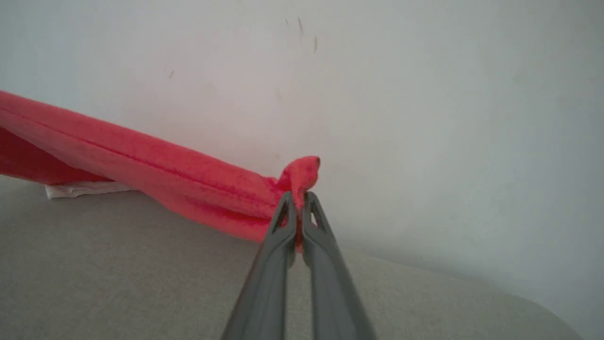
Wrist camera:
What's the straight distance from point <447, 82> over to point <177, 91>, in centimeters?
~35.4 cm
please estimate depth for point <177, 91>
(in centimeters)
~33.9 cm
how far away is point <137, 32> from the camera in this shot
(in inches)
~11.8 in
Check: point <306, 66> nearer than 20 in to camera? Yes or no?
Yes
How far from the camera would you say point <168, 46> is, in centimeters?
~30.0 cm
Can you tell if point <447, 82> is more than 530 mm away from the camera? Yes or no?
No
